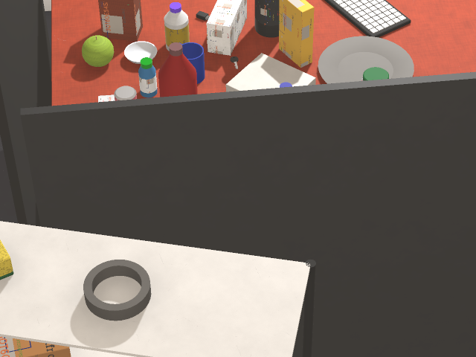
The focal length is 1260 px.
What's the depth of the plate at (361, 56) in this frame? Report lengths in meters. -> 3.28
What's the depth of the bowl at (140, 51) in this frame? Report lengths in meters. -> 3.31
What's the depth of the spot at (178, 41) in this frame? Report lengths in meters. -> 3.28
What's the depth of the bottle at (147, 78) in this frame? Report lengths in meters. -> 3.14
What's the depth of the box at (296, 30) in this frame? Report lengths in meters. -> 3.20
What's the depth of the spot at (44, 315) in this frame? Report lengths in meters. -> 1.90
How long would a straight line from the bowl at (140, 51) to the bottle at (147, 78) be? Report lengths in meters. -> 0.19
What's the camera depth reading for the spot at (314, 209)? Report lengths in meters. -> 2.77
